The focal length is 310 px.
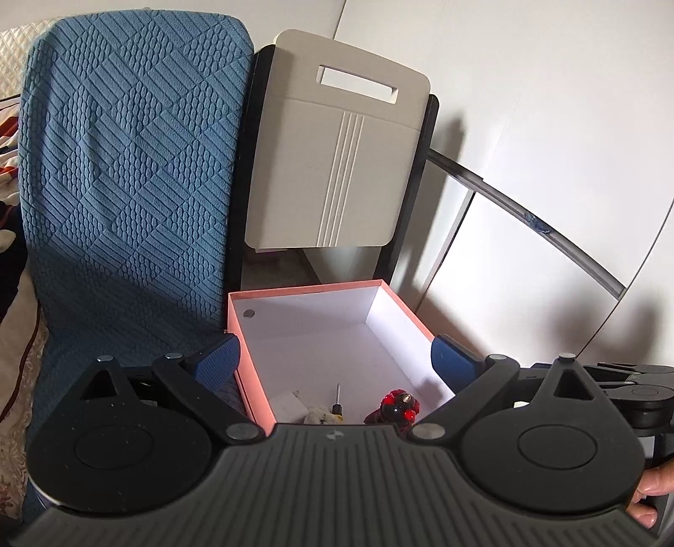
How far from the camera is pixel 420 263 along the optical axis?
29.36 inches

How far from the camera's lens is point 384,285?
623mm

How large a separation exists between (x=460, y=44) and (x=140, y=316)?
92.1 centimetres

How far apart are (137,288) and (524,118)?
2.521 ft

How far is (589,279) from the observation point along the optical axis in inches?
15.50

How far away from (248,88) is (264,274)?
1.043 m

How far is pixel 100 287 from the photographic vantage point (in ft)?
1.362

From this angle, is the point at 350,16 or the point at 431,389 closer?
the point at 431,389

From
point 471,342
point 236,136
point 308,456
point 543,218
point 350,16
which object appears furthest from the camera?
point 350,16

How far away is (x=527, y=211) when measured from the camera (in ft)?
1.640

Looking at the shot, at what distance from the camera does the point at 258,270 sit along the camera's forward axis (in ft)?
4.477

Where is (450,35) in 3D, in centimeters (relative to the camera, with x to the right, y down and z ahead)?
(29.3, -60.0, 61.1)

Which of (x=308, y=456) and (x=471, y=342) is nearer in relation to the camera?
(x=308, y=456)

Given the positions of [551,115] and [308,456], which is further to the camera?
[551,115]

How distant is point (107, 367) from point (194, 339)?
19.18 inches

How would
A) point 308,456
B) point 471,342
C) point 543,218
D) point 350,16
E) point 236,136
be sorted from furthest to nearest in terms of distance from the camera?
1. point 350,16
2. point 471,342
3. point 543,218
4. point 236,136
5. point 308,456

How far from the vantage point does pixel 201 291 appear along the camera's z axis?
1.614 ft

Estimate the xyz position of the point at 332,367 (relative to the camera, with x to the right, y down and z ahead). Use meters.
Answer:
(-0.009, 0.185, 0.558)

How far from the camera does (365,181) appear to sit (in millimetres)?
536

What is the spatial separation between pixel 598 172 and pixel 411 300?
53.5 centimetres

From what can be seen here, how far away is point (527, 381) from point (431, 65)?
856 millimetres

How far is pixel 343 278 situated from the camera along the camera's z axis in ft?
3.842

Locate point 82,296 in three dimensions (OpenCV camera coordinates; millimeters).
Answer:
(-431, 50, 402)
